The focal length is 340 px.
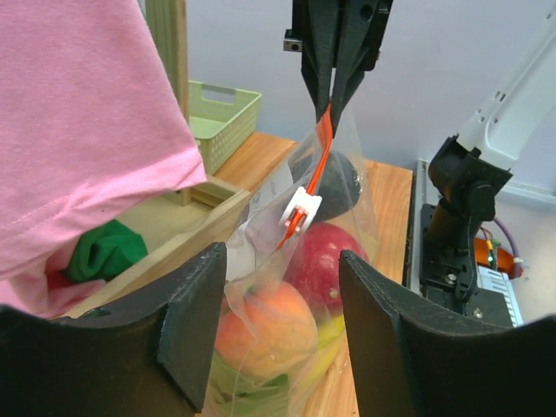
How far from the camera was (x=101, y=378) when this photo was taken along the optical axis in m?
0.055

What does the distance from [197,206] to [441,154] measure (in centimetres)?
34.5

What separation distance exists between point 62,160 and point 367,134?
0.695 meters

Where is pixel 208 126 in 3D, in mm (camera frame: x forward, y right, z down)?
(773, -172, -194)

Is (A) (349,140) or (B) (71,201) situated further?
(A) (349,140)

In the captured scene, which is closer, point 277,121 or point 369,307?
point 369,307

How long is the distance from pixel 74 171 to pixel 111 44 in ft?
0.198

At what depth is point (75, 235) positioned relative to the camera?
16.8cm

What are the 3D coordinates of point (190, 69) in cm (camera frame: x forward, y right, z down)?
(82.9, -22.8, -35.0)

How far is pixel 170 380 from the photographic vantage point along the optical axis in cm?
8.0

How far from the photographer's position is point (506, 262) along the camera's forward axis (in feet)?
1.580

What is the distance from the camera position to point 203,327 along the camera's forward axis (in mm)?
110

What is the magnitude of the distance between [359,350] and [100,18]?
0.157m

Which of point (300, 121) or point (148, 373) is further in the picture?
point (300, 121)

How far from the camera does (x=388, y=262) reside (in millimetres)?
454

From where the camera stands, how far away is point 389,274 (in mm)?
436

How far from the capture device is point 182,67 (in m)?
0.397
